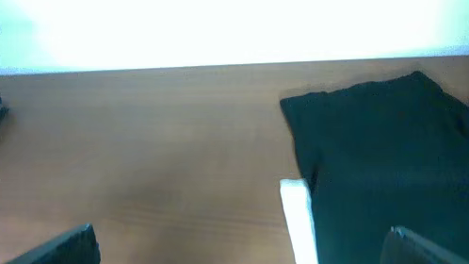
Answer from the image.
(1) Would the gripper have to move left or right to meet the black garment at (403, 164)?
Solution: Right
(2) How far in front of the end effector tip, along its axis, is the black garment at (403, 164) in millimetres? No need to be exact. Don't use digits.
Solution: Two hundred eighty millimetres
